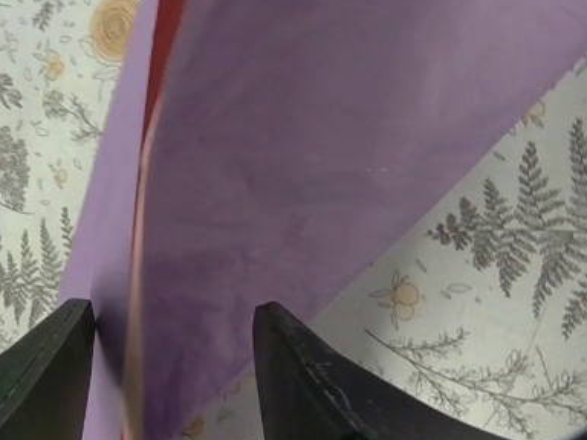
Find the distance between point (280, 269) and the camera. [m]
0.304m.
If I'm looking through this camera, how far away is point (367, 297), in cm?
30.8cm.
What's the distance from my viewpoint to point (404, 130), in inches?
11.5in.
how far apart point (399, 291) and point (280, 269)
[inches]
2.1in.
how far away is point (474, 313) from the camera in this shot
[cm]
29.1cm.
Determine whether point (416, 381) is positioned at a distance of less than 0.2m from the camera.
No.
